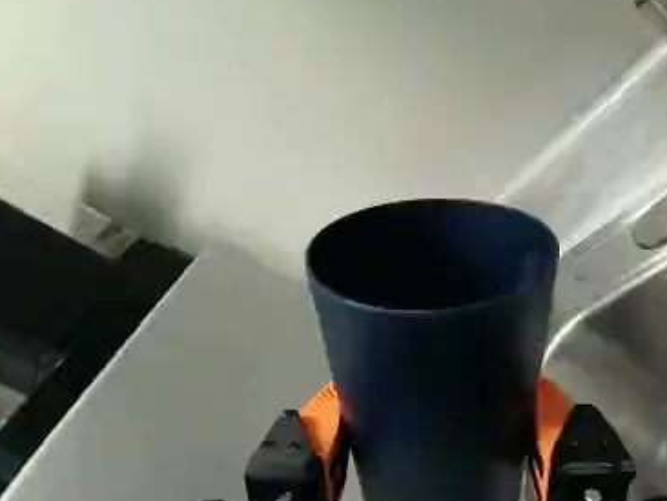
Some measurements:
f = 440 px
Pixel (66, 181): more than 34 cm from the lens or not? Yes
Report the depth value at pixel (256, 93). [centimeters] 53.1 cm
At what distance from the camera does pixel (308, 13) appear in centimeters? 46.1 cm
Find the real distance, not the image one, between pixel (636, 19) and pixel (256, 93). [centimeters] 38.4 cm
